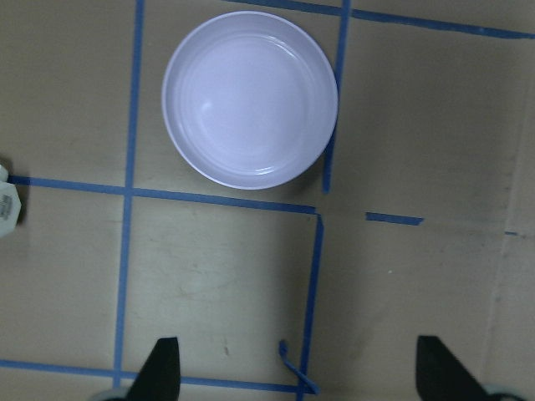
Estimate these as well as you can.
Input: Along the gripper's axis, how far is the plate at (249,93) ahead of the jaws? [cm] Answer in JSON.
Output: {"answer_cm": 32.0}
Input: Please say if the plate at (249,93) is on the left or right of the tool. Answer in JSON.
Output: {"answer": "left"}
